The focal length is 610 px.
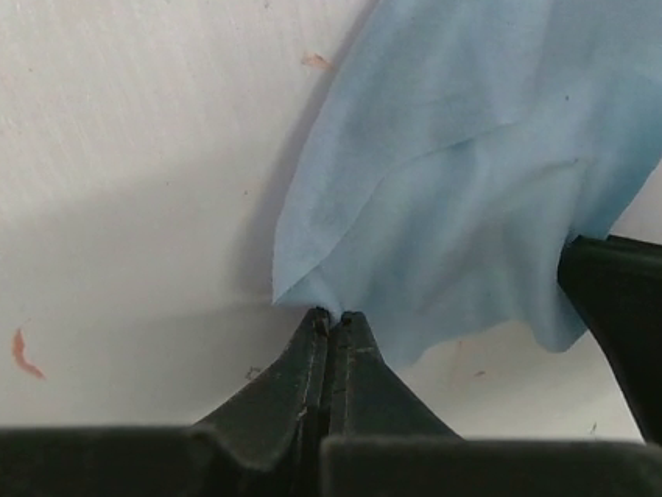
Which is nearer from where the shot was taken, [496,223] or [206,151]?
[206,151]

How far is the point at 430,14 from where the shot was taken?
0.125 meters

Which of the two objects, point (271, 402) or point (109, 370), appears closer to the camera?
point (271, 402)

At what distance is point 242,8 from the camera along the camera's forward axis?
4.61 inches

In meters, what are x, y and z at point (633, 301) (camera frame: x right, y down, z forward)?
(0.076, 0.013, 0.149)

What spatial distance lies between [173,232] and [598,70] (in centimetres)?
11.0

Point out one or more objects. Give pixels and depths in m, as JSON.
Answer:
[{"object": "cloth", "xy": [531, 117], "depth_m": 0.145}]

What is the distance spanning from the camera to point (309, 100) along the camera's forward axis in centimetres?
12.9

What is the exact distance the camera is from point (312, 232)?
13.5cm

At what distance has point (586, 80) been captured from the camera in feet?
0.486

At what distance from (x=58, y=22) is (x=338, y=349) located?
7.6 cm

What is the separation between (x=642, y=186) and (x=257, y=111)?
0.117 meters

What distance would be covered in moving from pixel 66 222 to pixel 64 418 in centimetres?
4.8

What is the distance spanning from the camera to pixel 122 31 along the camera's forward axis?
11.2cm

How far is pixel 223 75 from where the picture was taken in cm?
12.1

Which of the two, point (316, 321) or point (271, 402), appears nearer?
point (271, 402)

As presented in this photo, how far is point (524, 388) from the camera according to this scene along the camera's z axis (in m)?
0.193

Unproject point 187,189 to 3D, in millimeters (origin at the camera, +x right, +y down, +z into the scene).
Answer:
(-30, -12, 128)
